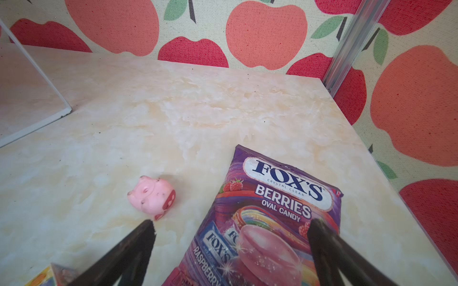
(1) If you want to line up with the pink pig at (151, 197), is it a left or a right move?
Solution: Looks like left.
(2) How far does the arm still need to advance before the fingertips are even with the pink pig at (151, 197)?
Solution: Roughly 1.9 in.
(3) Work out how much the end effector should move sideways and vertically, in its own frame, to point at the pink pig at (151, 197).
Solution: Move the gripper 2.8 in left and 1.0 in down.
